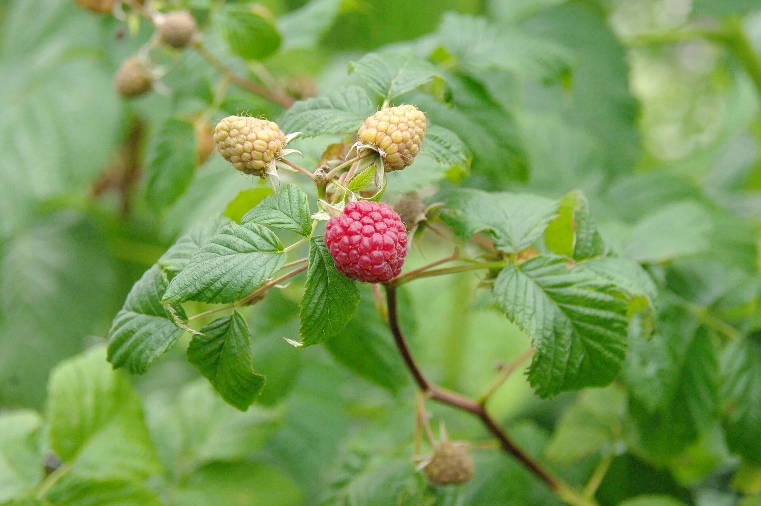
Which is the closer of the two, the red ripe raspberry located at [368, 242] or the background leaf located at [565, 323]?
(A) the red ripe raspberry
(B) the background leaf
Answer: (A)
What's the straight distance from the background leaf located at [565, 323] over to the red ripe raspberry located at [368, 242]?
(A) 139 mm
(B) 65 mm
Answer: (B)
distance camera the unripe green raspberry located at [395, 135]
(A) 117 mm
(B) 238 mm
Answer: (B)
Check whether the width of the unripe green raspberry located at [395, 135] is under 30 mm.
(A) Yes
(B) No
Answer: (A)
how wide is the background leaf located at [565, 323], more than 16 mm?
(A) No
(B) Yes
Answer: (B)
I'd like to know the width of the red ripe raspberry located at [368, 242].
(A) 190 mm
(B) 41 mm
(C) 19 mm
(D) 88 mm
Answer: (C)
